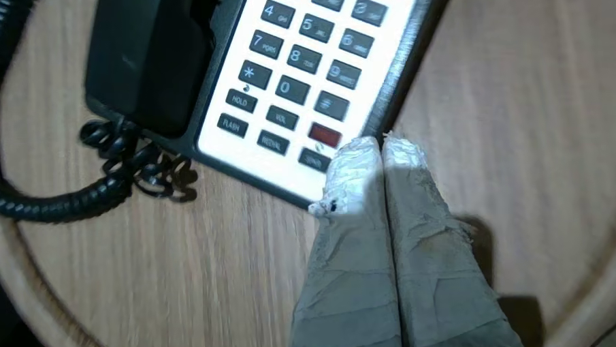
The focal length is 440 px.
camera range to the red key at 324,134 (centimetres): 20.8
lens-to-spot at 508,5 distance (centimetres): 21.5
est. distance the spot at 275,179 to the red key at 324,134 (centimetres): 3.3
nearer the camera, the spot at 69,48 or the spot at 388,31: spot at 388,31
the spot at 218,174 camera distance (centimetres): 24.0
